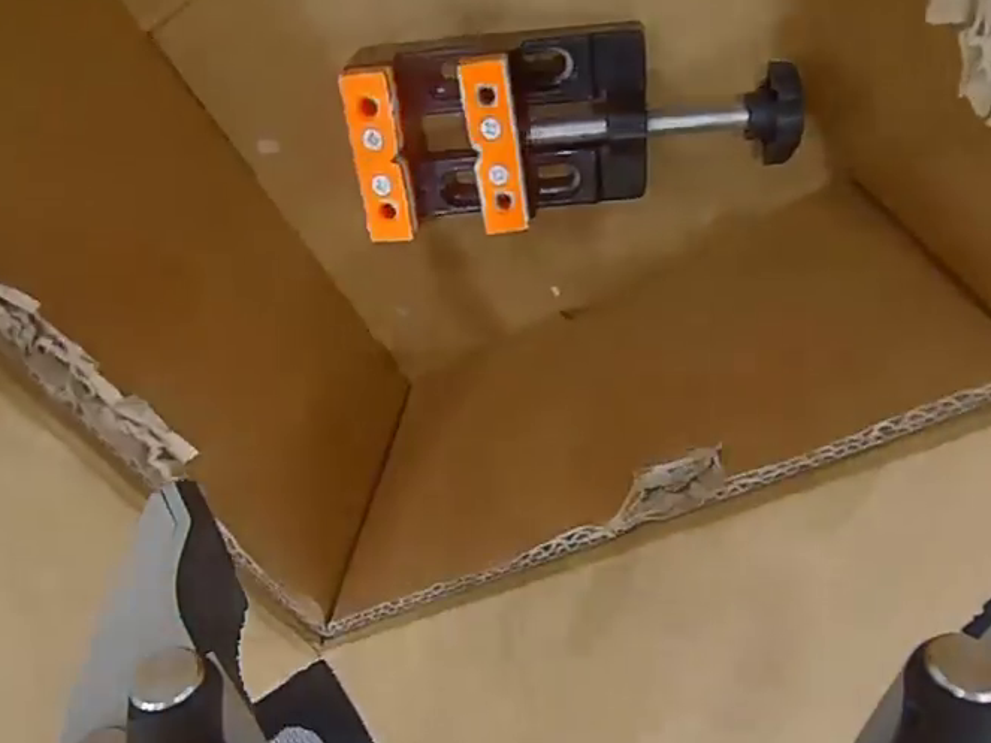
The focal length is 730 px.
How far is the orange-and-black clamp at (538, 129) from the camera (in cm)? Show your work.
Physical span ≈ 15.7 cm
Edge pixels: (351, 147), (805, 105)
Span in the image = √((805 - 351)² + (147 - 105)²) = 456 px
Depth = focal length × physical span / span in the image = 730 × 15.7 / 456 = 25.1 cm
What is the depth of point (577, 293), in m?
0.33
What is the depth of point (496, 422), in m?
0.28
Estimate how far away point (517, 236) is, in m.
0.32
